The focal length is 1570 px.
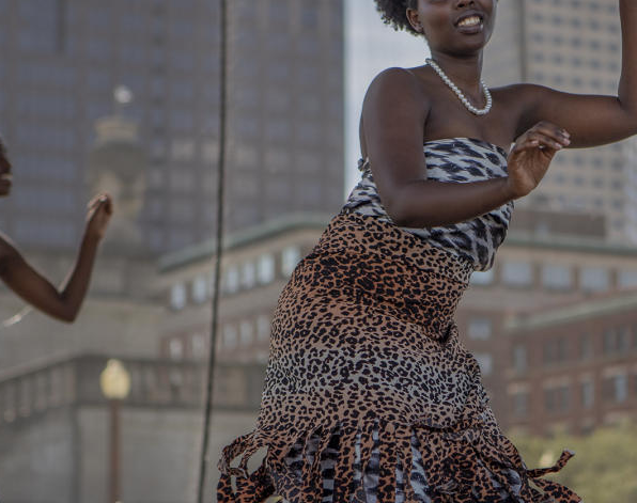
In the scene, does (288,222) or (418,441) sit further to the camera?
(288,222)

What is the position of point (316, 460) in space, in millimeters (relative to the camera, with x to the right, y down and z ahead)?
(-3, 380, 2867)

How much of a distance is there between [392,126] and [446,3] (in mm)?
347

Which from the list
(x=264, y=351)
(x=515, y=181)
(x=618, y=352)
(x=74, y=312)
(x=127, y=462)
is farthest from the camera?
(x=618, y=352)

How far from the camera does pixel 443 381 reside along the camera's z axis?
2.95 m

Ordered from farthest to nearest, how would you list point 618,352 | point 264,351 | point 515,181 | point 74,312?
point 618,352, point 264,351, point 74,312, point 515,181

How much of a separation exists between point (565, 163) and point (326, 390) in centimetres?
3683

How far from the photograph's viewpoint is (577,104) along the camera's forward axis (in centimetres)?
328

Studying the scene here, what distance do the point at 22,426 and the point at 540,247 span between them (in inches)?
1786

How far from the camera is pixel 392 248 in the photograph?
2.97m

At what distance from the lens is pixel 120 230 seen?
40780 mm

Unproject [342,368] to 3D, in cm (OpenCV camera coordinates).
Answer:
(4, 22, 292)

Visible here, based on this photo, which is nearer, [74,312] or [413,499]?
[413,499]

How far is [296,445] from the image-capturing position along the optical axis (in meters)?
2.93

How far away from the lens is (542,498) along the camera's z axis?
2.94 meters

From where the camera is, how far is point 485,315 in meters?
69.8

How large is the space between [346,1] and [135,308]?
918 inches

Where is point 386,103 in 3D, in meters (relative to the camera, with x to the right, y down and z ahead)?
(0.13, -0.29, 3.02)

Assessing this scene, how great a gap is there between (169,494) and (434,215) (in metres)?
30.6

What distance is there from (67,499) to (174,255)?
39.3 feet

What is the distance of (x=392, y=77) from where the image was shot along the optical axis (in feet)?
10.1

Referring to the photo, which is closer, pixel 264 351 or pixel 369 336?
pixel 369 336

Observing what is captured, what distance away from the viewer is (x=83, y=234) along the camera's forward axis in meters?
5.28
